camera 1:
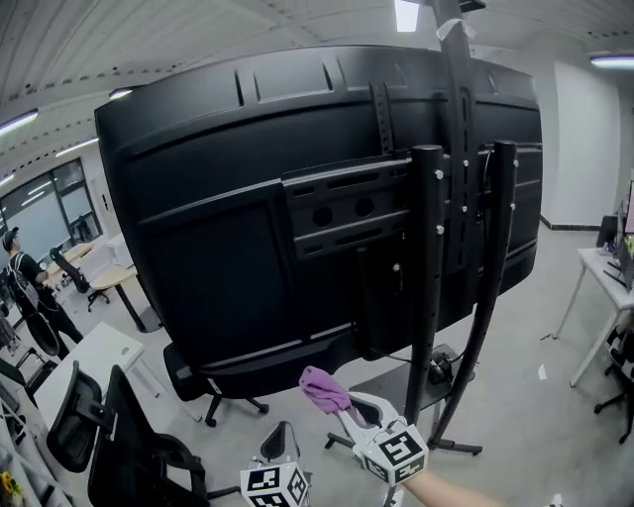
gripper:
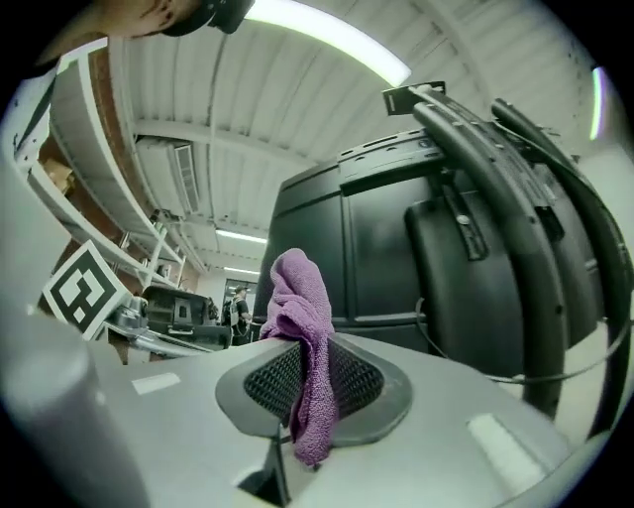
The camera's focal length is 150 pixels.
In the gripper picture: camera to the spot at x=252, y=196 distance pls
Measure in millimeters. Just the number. 2282
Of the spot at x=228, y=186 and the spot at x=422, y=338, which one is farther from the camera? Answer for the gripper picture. spot at x=228, y=186
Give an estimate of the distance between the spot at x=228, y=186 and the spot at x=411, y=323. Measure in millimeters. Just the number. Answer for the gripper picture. 2651
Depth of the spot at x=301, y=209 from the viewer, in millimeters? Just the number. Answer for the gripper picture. 433
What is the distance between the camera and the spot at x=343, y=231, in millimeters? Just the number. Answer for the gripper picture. 324
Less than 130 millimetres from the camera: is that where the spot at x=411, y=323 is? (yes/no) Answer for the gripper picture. No.
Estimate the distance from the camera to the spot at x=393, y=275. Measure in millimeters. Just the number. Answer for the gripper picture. 239
